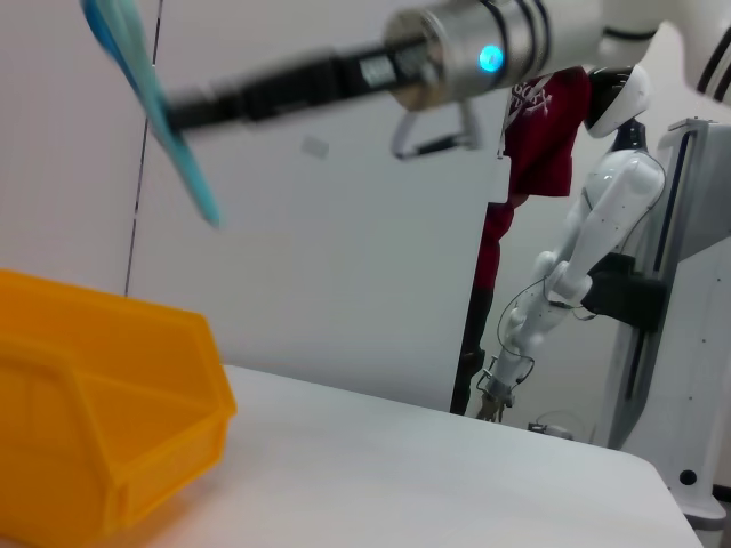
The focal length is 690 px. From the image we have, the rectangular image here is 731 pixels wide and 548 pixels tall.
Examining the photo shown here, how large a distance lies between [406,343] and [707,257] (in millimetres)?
1181

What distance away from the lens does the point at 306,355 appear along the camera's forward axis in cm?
79.1

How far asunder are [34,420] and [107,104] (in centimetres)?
48.9

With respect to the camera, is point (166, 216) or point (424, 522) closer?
point (424, 522)

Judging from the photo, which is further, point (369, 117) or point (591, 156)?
point (591, 156)

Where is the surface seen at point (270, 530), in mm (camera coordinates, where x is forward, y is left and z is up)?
(449, 56, -163)

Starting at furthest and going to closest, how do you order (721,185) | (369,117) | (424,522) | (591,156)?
(591,156)
(721,185)
(369,117)
(424,522)

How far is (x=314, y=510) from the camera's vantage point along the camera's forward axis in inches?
19.04

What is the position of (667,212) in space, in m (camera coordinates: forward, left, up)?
(1.779, -0.784, 0.163)

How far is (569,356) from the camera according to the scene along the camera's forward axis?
7.357 ft

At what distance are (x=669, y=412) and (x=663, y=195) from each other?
54.9 centimetres

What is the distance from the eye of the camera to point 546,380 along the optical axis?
2256 mm

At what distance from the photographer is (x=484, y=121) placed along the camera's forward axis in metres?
0.738

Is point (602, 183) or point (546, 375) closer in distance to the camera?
point (602, 183)

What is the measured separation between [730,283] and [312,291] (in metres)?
1.233

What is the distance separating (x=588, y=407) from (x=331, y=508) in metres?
1.926

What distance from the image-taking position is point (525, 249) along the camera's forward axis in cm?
224.4

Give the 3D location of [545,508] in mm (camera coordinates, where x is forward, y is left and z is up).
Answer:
(552, -147, -182)

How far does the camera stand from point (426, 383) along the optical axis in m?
0.781

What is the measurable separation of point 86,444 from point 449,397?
1.616 ft

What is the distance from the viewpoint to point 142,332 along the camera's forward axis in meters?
0.484

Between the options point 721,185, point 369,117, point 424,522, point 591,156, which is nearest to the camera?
point 424,522

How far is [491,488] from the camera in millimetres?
572
